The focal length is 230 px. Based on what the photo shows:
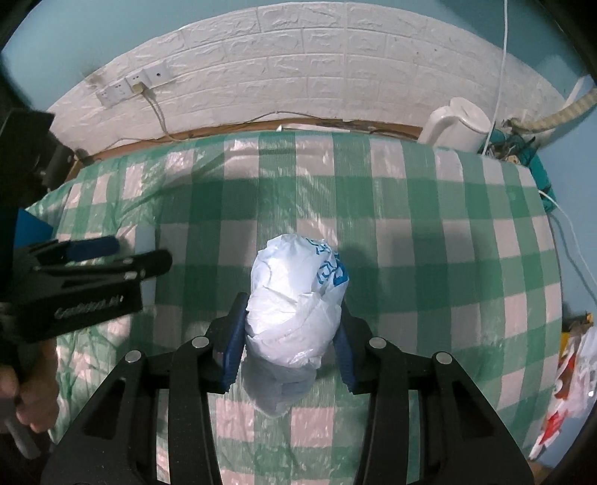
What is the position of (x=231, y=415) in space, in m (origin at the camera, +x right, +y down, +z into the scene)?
(-0.042, 0.128, 0.131)

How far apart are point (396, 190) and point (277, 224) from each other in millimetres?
96

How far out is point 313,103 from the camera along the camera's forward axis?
22.99 inches

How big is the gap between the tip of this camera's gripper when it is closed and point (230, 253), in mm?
66

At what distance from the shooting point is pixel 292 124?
65.9 centimetres

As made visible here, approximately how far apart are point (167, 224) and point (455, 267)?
240 millimetres

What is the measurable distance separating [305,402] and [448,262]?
14.8cm

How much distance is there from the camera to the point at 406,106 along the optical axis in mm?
526

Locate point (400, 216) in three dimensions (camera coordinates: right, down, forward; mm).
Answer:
(85, -19, 161)

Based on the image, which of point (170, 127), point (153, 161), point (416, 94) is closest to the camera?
point (153, 161)

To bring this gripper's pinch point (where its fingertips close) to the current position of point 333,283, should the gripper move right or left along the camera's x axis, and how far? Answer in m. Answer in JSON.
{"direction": "right", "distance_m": 0.018}

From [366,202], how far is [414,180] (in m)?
0.047

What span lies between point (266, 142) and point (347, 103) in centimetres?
53.7

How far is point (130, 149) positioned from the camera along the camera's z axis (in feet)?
2.475

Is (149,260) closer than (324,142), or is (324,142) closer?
(149,260)

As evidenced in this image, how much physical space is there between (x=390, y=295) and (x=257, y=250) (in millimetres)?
102

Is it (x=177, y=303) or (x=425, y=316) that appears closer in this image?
(x=425, y=316)

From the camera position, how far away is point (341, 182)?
0.169 meters

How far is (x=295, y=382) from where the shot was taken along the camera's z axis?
91 millimetres

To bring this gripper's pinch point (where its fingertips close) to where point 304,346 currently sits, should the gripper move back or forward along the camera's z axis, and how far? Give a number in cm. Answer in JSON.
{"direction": "back", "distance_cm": 4.6}

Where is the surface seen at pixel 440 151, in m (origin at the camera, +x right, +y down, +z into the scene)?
(0.132, -0.078, 0.157)

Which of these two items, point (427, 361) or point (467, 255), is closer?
point (427, 361)

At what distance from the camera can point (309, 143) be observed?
171mm

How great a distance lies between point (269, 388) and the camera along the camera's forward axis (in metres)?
0.093

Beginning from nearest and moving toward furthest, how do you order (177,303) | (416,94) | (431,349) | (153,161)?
(431,349) → (177,303) → (153,161) → (416,94)

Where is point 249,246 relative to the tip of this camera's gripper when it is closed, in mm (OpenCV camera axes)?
(-31, -33, 40)

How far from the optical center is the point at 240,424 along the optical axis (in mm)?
127
